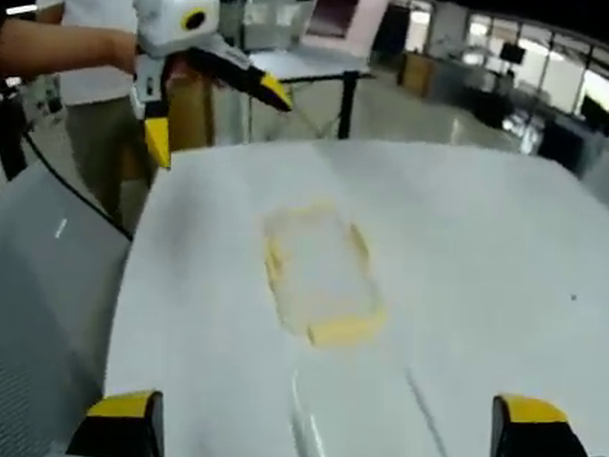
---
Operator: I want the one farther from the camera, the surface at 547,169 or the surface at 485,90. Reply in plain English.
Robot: The surface at 485,90 is further.
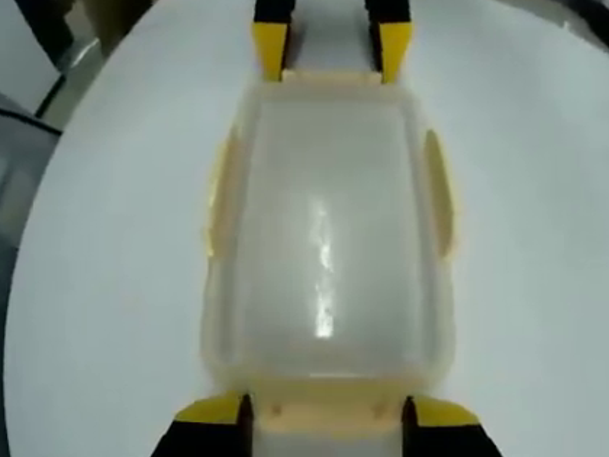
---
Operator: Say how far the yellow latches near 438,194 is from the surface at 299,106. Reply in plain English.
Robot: My estimate is 9.7 cm.
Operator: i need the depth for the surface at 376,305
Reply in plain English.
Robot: It's 12.8 cm away.
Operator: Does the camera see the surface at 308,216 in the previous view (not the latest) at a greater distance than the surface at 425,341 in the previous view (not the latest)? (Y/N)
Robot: Y
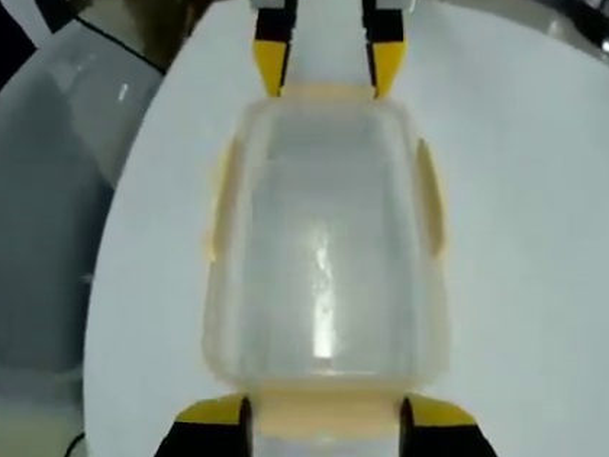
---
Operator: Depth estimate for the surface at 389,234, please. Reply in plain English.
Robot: Depth: 20.4 cm.
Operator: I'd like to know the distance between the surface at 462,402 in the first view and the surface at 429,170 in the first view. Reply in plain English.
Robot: It's about 45.7 cm.
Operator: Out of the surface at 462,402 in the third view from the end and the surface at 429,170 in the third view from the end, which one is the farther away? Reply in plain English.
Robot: That would be the surface at 429,170 in the third view from the end.
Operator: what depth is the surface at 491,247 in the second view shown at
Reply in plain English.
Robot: About 13.7 cm from the camera.
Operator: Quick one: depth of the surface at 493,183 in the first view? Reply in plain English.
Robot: Somewhere near 55.9 cm.
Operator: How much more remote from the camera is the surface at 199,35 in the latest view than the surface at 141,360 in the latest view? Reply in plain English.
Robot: About 21.1 cm further away.
